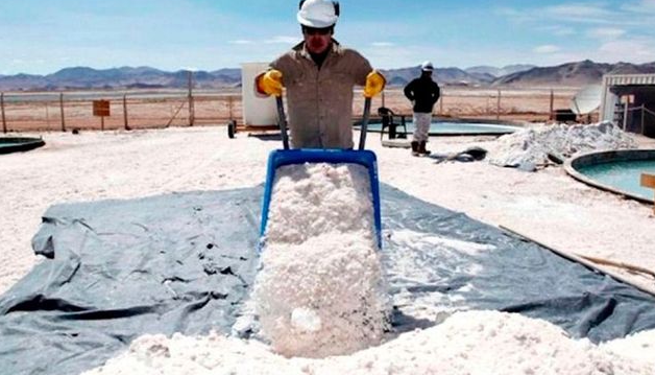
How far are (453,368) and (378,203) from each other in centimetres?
135

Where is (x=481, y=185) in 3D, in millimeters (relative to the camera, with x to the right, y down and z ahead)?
(2028, -28, 7706)

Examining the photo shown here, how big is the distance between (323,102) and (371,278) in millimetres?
1355

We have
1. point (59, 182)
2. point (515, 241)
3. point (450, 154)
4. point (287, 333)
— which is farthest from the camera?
point (450, 154)

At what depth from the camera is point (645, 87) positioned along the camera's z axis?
13378mm

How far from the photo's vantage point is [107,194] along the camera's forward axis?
722cm

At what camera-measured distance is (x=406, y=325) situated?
336 centimetres

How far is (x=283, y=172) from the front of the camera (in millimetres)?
3539

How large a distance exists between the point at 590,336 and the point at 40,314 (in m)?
3.16

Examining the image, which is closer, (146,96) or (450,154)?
(450,154)

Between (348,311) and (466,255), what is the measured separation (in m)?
2.01

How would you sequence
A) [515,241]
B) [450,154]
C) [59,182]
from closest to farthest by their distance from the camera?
[515,241]
[59,182]
[450,154]

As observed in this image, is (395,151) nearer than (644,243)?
No

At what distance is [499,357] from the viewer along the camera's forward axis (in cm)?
231

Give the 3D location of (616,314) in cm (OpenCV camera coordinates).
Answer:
(173, 76, 348)

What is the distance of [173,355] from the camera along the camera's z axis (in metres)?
2.53

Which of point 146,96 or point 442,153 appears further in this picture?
point 146,96

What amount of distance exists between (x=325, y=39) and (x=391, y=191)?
10.9 feet

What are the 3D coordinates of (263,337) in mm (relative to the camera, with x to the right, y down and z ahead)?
(-331, 776, 3041)

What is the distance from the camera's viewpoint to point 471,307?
12.0 ft

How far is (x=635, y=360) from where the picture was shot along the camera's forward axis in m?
2.53

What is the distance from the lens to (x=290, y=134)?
159 inches

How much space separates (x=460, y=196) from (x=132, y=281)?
4184 millimetres
